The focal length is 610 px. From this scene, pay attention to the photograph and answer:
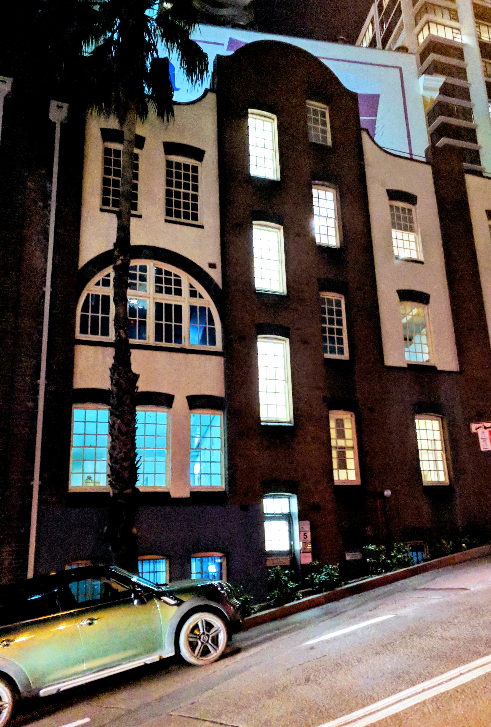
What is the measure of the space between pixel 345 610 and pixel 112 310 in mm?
9600

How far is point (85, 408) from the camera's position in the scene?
15.6 meters

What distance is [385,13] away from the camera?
78933 mm

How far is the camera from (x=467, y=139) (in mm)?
68348

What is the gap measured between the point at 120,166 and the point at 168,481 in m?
9.00

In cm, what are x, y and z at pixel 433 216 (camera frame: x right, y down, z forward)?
(700, -547, 2251)

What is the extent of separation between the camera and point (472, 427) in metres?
18.5

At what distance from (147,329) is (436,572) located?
9.73m

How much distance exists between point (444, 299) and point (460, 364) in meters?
2.40

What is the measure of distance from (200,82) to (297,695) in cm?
1599

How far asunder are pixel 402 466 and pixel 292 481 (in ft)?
13.2

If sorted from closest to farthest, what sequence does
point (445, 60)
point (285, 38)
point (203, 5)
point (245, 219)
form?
point (245, 219)
point (285, 38)
point (203, 5)
point (445, 60)

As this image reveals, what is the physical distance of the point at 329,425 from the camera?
18.5 metres

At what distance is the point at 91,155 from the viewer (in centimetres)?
1742

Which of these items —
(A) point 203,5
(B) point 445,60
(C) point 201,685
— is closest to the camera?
(C) point 201,685

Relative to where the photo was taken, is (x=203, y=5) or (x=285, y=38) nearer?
(x=285, y=38)

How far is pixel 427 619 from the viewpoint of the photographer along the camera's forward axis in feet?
30.4

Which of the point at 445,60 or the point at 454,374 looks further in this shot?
the point at 445,60

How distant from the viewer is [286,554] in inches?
668

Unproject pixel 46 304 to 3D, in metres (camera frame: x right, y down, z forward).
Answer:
(-5.08, -1.50, 15.58)

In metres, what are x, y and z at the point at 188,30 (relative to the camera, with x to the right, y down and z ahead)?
(-1.54, -9.00, 16.51)

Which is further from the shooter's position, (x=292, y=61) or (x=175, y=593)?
(x=292, y=61)

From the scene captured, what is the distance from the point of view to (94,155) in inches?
687
